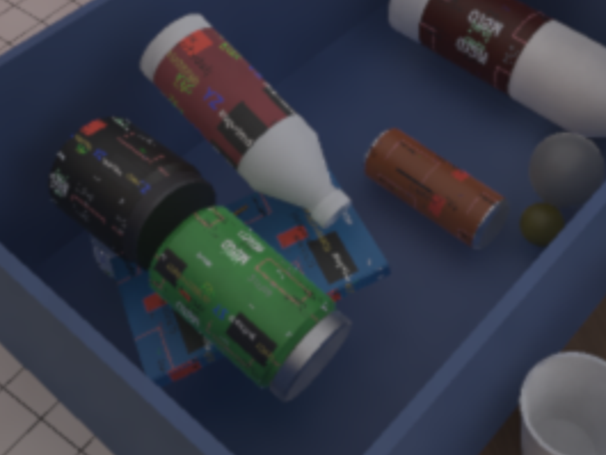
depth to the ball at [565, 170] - 76.9 cm
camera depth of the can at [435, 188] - 80.7 cm
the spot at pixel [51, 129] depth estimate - 75.1 cm
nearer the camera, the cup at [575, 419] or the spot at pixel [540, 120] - The cup at [575, 419]
